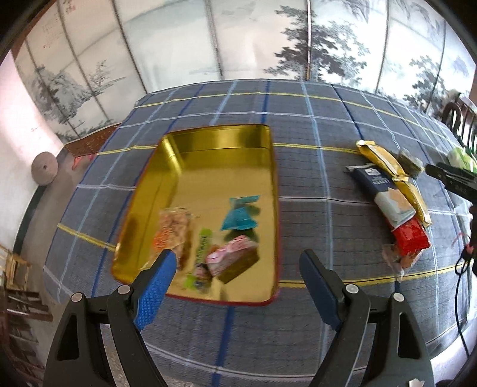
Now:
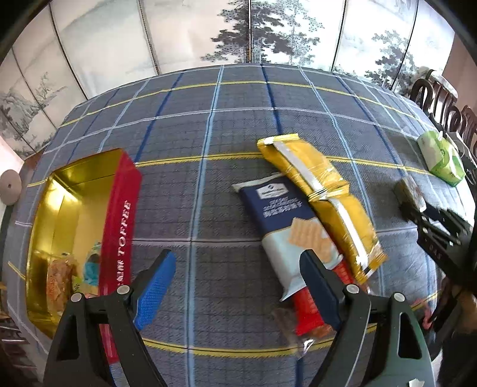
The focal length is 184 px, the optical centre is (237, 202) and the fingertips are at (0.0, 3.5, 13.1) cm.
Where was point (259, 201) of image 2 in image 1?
[368, 176]
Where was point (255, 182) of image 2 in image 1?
[360, 166]
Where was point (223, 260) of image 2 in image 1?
[348, 213]
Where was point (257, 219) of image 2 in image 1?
[370, 185]
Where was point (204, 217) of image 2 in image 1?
[332, 184]
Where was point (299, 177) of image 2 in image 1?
[385, 166]
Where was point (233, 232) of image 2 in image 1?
[351, 196]
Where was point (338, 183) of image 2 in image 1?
[404, 174]
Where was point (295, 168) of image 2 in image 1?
[382, 161]
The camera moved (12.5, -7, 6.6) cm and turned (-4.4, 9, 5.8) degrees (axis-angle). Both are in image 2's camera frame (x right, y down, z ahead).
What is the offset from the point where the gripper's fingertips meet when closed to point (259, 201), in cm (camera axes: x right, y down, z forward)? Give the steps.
In image 1: (368, 176)
Lens distortion: too large to triangulate
Depth ≈ 16.7 cm
Right of the camera = (x - centre x) · depth / focal length = (259 - 237) · 16.7 / 184 = 2.0 cm
Down from the camera = (y - centre y) · depth / focal length = (201 - 202) · 16.7 / 184 = -0.1 cm
From the fingertips = (right, down, depth) - fingertips = (2.0, -0.1, 16.7) - (0.0, 3.5, 13.1) = (2.0, -3.6, 3.6) cm
Would closing now pinch that exact spot? no
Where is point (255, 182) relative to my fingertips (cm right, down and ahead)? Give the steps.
In image 1: (360, 166)
Lens distortion: too large to triangulate
Depth ≈ 18.7 cm
Right of the camera = (x - centre x) · depth / focal length = (255 - 237) · 18.7 / 184 = 1.8 cm
Down from the camera = (y - centre y) · depth / focal length = (182 - 202) · 18.7 / 184 = -2.0 cm
From the fingertips = (right, down, depth) - fingertips = (1.8, -2.0, 18.7) - (0.0, 3.5, 13.1) = (1.8, -5.5, 5.6) cm
Would closing now pinch that exact spot? no
